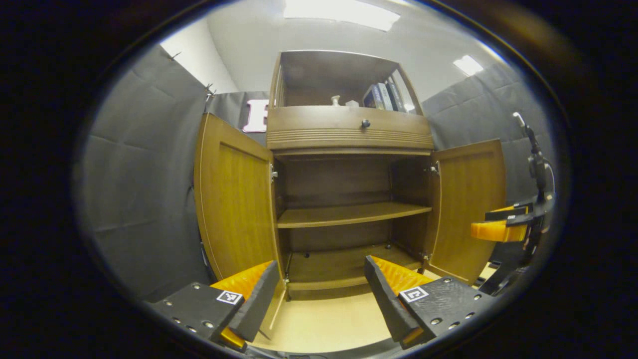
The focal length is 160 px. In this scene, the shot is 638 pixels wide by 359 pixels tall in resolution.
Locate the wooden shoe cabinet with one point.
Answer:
(349, 134)

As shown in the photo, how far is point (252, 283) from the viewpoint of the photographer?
83 millimetres

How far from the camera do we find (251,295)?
0.218 feet

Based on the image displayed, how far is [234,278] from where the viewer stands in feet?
0.27

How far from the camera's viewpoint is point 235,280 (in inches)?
3.16

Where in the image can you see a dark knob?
[365, 123]

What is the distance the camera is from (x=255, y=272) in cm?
9.9

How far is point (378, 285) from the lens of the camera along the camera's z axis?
8.2 cm
